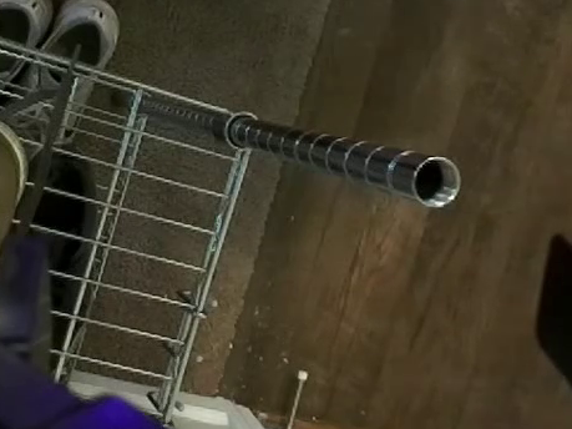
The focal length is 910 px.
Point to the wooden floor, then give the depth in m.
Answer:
(413, 311), 1.606 m

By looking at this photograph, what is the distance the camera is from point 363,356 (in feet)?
5.202

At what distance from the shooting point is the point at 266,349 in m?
1.515

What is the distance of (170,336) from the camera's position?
1424 millimetres

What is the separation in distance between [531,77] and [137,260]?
2.398ft

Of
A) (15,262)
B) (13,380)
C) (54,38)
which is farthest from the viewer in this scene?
(54,38)

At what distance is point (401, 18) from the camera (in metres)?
1.511

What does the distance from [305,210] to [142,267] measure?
0.284m

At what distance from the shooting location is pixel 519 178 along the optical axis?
1.635m

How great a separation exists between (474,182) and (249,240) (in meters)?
0.399

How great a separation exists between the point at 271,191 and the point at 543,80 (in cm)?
50.8

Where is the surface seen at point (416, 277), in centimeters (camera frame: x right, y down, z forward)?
(21.2, 10.5, 159.7)

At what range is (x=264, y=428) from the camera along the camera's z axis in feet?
4.813

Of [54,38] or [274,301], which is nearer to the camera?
[54,38]

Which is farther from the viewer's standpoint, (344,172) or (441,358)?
(441,358)

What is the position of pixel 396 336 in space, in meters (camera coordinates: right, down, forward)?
(0.180, 0.204, 1.602)

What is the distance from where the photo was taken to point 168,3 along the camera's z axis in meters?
1.346

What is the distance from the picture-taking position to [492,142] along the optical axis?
1.607 metres
